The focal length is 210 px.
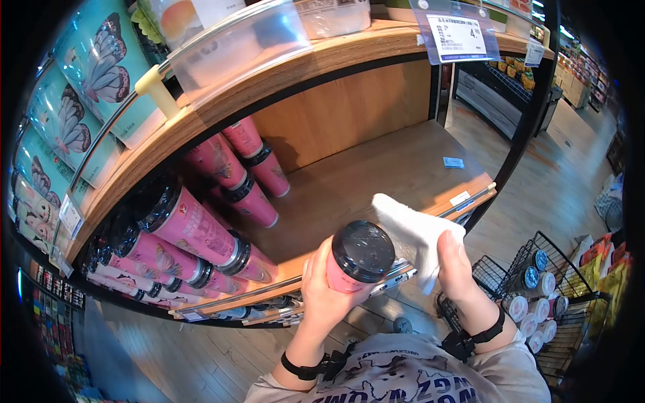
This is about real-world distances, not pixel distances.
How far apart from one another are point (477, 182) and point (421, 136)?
24.0 cm

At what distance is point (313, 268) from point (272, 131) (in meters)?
0.405

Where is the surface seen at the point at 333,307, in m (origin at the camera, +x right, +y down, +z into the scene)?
(0.013, 0.145, 0.266)

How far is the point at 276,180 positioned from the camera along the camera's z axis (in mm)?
570

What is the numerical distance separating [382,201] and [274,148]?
0.429 meters

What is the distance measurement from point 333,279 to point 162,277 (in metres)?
0.352

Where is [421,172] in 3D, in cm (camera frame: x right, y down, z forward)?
(28.0, -9.3, 54.4)

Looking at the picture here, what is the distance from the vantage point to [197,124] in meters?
0.105

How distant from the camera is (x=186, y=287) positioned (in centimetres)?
38.1

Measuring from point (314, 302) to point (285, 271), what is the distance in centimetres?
22.9

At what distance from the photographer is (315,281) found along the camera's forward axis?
0.271m

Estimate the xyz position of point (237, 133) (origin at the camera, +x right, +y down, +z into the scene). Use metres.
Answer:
(-0.184, -0.151, 0.395)

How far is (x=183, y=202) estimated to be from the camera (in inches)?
8.45

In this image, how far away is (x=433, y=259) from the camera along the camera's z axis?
0.692 ft

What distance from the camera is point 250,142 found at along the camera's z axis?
0.425 m

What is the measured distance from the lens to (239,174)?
405 mm

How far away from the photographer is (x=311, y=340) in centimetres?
26.7

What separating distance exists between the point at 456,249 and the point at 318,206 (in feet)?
1.361
